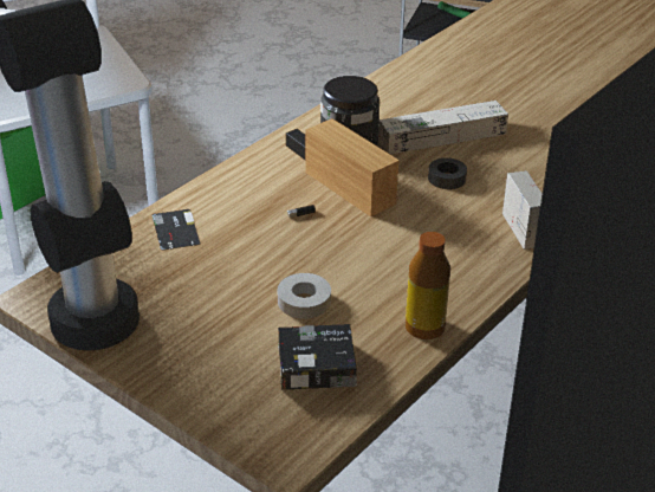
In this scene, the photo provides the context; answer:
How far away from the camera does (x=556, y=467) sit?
3.175 feet

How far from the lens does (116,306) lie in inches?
53.73

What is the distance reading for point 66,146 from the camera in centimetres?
121.9

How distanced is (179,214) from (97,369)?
0.32 metres

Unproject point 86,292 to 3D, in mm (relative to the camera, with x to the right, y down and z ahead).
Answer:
(-282, 55, 1324)

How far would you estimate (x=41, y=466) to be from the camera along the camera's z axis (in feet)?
8.00

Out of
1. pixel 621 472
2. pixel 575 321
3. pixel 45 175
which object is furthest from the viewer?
pixel 45 175

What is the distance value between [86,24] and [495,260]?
63.1 centimetres

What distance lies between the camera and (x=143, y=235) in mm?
1539

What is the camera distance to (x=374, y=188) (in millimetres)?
1556

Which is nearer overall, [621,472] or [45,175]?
[621,472]

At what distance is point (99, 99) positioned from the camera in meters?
2.79

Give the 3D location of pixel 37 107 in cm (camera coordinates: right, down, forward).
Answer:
(-30.8, -14.7, 119.8)

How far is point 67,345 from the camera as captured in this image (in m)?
1.35

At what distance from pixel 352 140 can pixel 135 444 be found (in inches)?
45.63

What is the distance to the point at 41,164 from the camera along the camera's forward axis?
1244 millimetres

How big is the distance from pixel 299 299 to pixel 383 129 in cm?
40.9

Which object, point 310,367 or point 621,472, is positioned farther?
point 310,367

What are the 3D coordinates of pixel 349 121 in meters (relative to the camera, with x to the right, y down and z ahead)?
(0.032, -0.183, 1.656)

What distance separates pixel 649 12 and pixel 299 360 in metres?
1.19

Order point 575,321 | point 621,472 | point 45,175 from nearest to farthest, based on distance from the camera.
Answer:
point 575,321 < point 621,472 < point 45,175

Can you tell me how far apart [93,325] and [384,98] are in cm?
71.5
